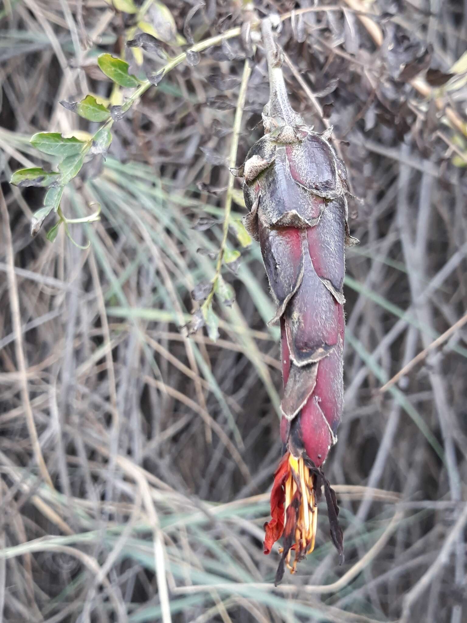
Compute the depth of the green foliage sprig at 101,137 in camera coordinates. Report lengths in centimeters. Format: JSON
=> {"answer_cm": 14.5}
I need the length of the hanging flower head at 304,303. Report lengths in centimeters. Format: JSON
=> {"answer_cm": 7.7}
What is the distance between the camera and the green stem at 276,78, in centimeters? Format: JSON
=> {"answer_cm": 13.6}
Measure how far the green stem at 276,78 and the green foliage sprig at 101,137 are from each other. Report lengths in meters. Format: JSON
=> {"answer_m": 0.031}
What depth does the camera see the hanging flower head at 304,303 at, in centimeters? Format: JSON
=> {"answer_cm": 12.2}
